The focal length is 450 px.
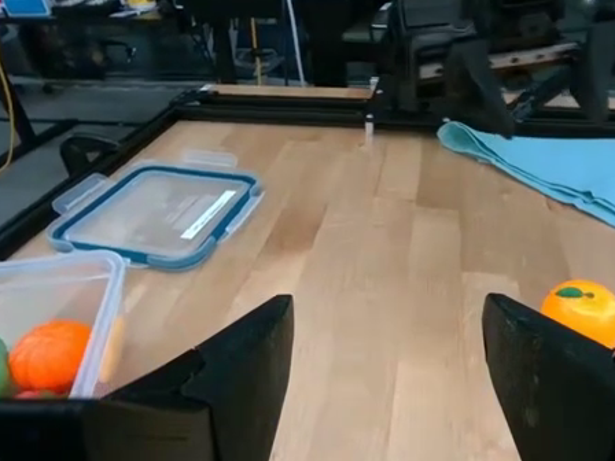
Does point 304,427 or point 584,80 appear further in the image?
point 584,80

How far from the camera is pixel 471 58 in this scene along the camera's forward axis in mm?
326

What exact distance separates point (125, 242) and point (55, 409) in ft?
1.449

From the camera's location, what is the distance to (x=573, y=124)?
0.573 metres

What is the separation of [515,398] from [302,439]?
0.217m

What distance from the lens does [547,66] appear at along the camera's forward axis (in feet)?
1.149

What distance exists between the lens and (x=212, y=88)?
33.01 inches

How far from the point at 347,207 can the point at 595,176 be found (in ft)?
0.935

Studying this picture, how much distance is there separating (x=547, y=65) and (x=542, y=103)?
0.252 metres

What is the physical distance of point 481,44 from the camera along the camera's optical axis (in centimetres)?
32.6

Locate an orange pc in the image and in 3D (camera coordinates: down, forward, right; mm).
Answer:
(51, 358), at (84, 301, -166)

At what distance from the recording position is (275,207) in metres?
0.494

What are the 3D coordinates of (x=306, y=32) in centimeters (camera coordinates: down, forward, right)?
(-41.1, 93.1, 0.1)

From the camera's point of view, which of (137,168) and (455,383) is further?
(137,168)

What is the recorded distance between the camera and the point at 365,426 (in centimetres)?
27.4

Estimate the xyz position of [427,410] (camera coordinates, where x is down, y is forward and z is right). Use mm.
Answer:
(116, 278, 78)

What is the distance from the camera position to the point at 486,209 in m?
0.460

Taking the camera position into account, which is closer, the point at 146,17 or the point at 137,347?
the point at 137,347
